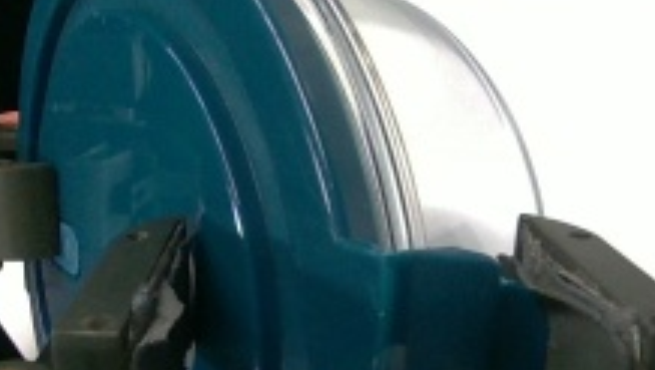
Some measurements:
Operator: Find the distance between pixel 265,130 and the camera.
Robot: Its depth is about 8.3 cm.
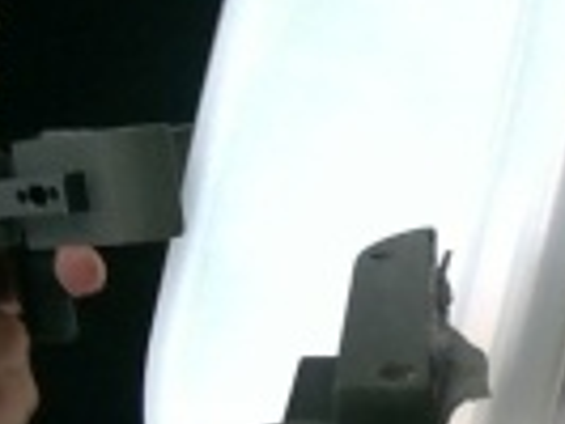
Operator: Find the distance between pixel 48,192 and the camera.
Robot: Its depth is about 20.0 cm.
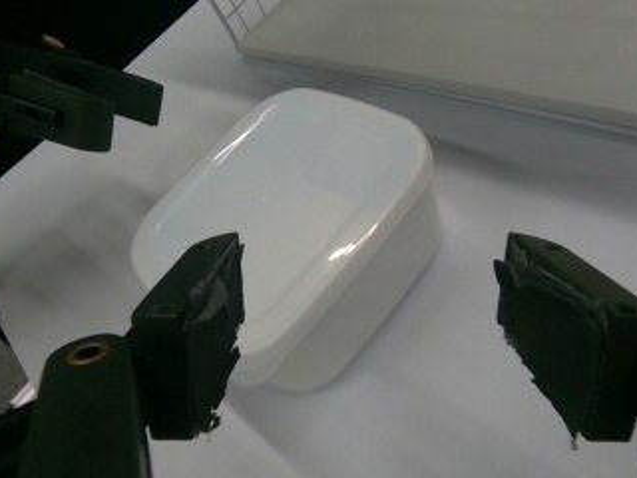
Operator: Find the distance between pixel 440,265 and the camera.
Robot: Its depth is about 21.1 cm.
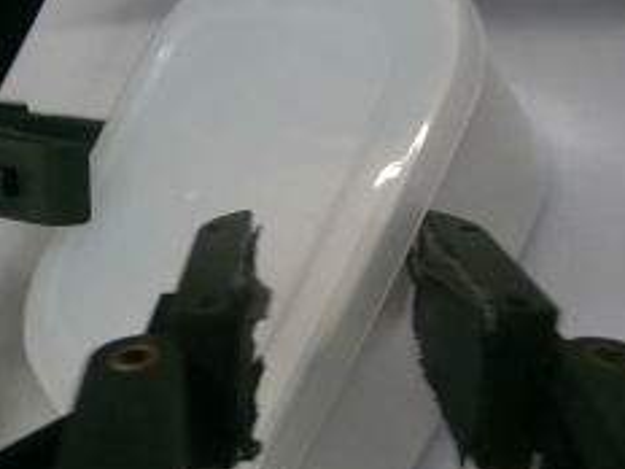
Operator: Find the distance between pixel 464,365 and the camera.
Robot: Its depth is about 7.6 cm.
